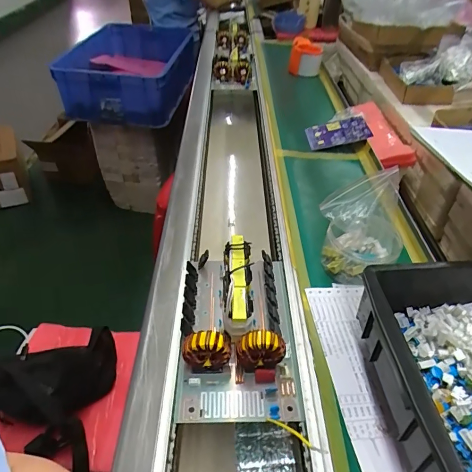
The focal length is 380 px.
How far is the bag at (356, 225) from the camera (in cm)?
49.8
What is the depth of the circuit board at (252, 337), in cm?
44.9
